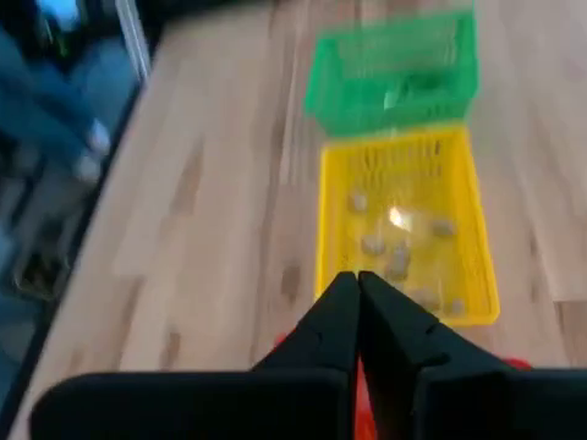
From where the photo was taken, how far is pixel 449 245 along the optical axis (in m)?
0.30

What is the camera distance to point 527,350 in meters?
0.25

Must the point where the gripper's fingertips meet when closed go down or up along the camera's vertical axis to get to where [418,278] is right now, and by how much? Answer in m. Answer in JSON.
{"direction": "down", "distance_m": 0.027}

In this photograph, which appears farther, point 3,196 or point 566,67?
point 3,196

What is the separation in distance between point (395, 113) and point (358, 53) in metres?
0.11

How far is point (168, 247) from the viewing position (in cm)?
40.9

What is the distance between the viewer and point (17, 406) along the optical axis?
374 millimetres

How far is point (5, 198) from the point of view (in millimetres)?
2168

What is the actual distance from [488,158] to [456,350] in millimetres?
315

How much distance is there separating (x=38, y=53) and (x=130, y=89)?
261 millimetres

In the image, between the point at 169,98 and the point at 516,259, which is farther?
the point at 169,98

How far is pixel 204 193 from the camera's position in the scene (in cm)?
42.9

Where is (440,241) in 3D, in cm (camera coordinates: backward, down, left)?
(-30.9, 1.7, -11.8)

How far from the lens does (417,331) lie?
6.9 cm

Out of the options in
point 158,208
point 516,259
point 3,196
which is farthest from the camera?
point 3,196

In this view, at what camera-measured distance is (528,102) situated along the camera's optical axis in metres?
0.34

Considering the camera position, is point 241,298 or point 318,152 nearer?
point 241,298

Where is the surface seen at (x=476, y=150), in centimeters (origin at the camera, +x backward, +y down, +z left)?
(-34.0, -6.1, -16.2)

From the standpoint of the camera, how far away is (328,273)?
0.30 metres

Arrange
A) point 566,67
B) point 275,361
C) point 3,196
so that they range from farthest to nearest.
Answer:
point 3,196
point 566,67
point 275,361

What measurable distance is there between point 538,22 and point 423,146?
0.22m

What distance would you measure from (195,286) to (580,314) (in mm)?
308

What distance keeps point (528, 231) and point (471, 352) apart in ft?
0.90

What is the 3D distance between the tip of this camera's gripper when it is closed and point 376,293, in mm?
21

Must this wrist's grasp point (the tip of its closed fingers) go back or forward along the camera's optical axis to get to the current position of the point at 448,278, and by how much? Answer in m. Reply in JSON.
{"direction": "forward", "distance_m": 0.184}

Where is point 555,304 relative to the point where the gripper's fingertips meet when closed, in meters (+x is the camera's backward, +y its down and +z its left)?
(-0.151, 0.040, -0.162)

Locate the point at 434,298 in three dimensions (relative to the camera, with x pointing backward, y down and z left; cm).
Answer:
(-28.7, 5.8, -10.5)
